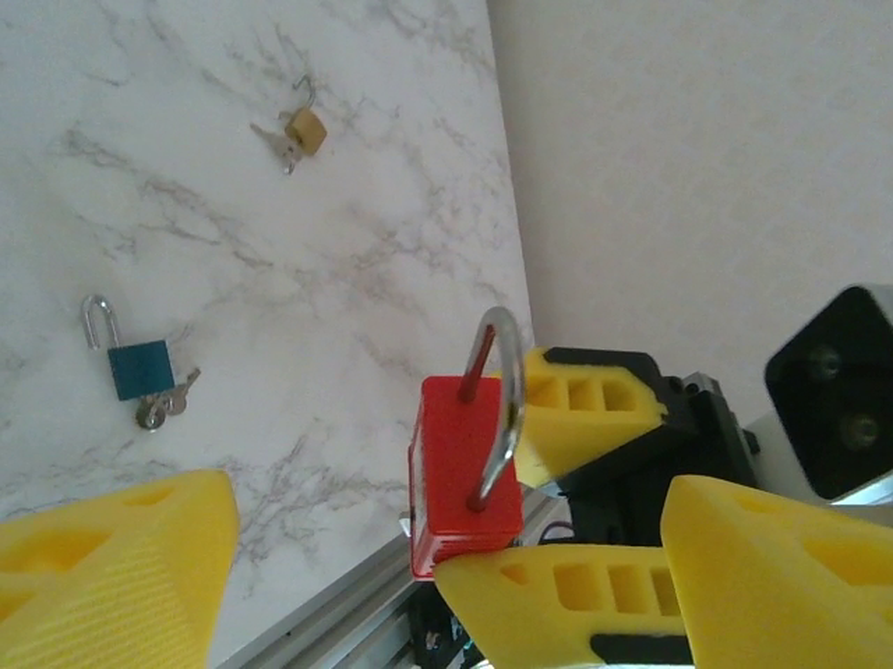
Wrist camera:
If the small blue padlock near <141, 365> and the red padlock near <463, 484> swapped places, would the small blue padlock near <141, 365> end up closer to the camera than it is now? Yes.
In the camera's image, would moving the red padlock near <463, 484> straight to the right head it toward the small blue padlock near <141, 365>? No.
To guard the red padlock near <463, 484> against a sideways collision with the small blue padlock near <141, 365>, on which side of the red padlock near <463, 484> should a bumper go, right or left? Left.
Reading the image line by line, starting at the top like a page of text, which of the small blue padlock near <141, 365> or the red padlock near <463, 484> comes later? The red padlock.
